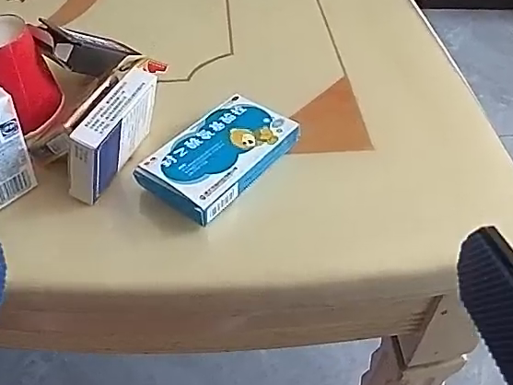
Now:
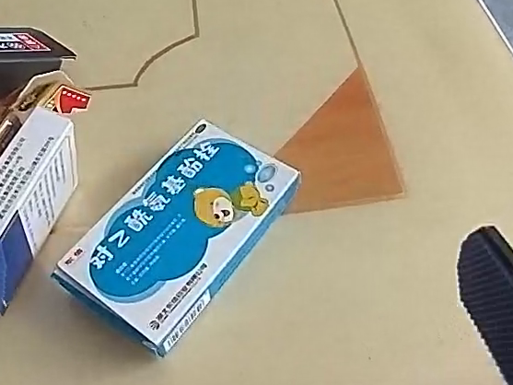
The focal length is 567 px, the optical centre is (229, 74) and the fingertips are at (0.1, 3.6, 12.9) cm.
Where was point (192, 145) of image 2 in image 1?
[229, 107]
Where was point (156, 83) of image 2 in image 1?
[202, 80]
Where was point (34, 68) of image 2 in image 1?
[124, 55]
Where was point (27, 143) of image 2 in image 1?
[128, 84]
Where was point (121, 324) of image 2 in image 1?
[179, 199]
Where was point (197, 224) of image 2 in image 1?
[232, 146]
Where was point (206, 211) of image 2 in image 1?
[238, 140]
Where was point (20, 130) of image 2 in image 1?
[121, 81]
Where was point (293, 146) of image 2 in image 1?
[296, 117]
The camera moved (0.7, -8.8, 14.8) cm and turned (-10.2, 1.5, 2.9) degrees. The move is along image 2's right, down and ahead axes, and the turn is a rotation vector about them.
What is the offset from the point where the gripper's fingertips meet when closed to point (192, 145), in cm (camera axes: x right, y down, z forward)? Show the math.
Match in image 1: (229, 107)
Lens distortion: small
With the camera's turn undone = (229, 107) rotated by (10.2, -1.5, -2.9) degrees = (213, 6)
Shift in y = 6 - 145 = -139 px
Pixels from centre = 6 - 74 = -68 px
Depth = (focal length * move down - pixels from centre * move ahead) / shift = (567 * (-8.8) - (-68) * 14.8) / (-139) = (-4989.6 - (-1006.4)) / (-139) = -3983.2 / (-139) = 28.7 cm
Right of the camera = (x - centre x) * depth / focal length = (192 - 229) * 28.7 / 567 = -1.9 cm
Down from the camera = (y - centre y) * depth / focal length = (145 - 74) * 28.7 / 567 = 3.6 cm
Offset = (right, down, depth) - fingertips = (-1.9, 3.6, 28.7) - (0.1, 3.6, 12.9) = (-2.0, 0.0, 15.8) cm
If I closed now, would that point be between the fingertips? no
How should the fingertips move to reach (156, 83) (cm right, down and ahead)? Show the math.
Match in image 1: (202, 80)
Lens distortion: small
With the camera's turn undone = (202, 80) rotated by (10.2, -1.5, -2.9) degrees = (184, -20)
Shift in y = -20 - 83 = -103 px
Pixels from centre = -20 - 74 = -94 px
Depth = (focal length * move down - pixels from centre * move ahead) / shift = (567 * (-8.8) - (-94) * 14.8) / (-103) = (-4989.6 - (-1391.2)) / (-103) = -3598.4 / (-103) = 34.9 cm
Right of the camera = (x - centre x) * depth / focal length = (156 - 229) * 34.9 / 567 = -4.5 cm
Down from the camera = (y - centre y) * depth / focal length = (83 - 74) * 34.9 / 567 = 0.6 cm
Offset = (right, down, depth) - fingertips = (-4.5, 0.6, 34.9) - (0.1, 3.6, 12.9) = (-4.6, -3.0, 22.0) cm
If I closed now, would that point be between the fingertips? no
